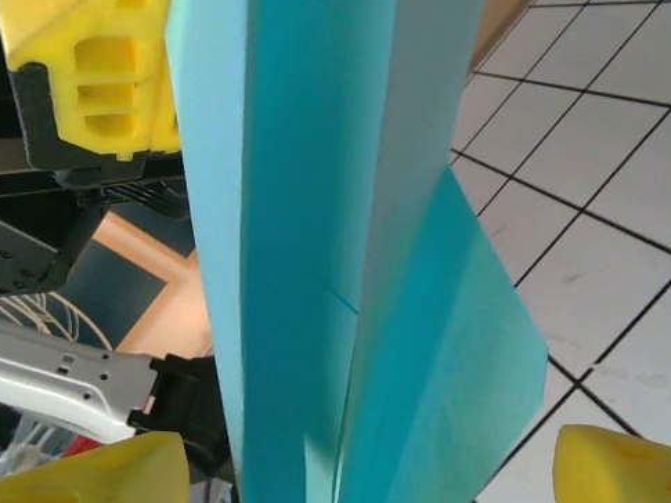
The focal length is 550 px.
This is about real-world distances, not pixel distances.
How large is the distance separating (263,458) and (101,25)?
0.077 meters

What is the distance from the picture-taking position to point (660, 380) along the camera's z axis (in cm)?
29.4

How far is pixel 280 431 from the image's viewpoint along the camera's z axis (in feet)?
0.307

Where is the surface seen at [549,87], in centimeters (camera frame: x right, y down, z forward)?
(20.9, -16.0, 52.5)

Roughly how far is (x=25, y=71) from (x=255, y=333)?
0.059 meters

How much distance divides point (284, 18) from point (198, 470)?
442mm

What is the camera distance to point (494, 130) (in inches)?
21.98

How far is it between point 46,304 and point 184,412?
0.367 metres

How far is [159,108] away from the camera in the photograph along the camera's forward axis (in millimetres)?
112

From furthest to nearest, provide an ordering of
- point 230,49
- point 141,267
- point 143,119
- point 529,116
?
1. point 141,267
2. point 529,116
3. point 143,119
4. point 230,49

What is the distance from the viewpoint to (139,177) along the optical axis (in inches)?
5.54

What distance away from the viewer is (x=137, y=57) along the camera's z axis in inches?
3.85

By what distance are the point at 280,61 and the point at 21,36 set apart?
1.92 inches

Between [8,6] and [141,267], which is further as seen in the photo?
[141,267]

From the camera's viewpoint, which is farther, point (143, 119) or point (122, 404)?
point (122, 404)

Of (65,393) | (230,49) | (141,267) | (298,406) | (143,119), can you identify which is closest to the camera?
(230,49)

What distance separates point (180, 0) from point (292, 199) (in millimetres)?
36

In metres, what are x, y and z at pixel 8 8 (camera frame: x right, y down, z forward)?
(-0.051, -0.038, 0.087)

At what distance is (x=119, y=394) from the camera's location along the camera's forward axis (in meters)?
0.425

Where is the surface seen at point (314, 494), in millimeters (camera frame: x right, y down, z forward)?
(-4, 43, 95)

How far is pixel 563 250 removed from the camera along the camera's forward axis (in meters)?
0.400

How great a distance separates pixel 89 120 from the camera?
11.0 centimetres
